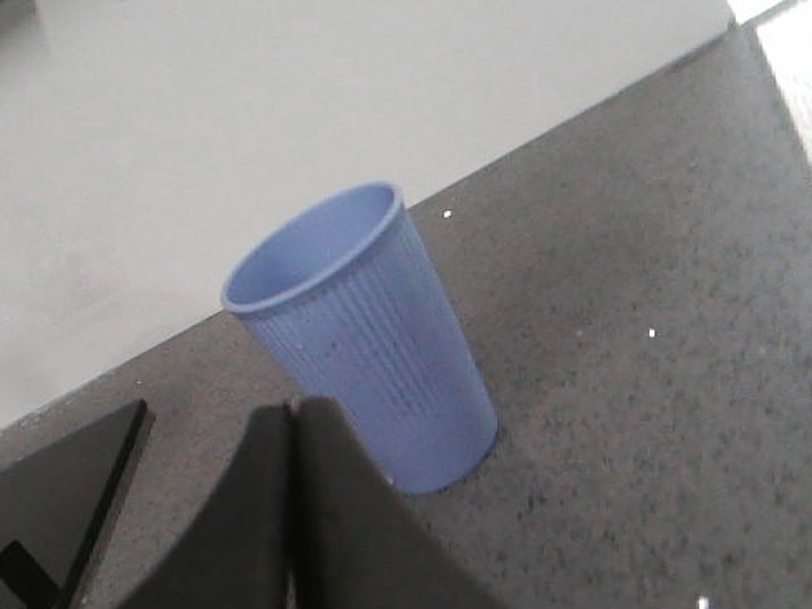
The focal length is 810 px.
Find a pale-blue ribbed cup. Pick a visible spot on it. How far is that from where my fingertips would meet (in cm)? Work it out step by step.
Where the fingertips would meet: pixel (302, 462), depth ≈ 11.7 cm
Pale-blue ribbed cup: pixel (342, 296), depth ≈ 27.8 cm
Ahead = object depth − fingertip depth = 27.8 − 11.7 = 16.1 cm
Right of the fingertips ≈ 1.4 cm
Down from the fingertips ≈ -1.3 cm
Straight-line distance = √(ahead² + right² + down²) = √(16.1² + 1.4² + (-1.3)²) = 16.2 cm
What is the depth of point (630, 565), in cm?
24.3
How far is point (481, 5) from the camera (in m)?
0.535
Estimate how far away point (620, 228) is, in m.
0.411
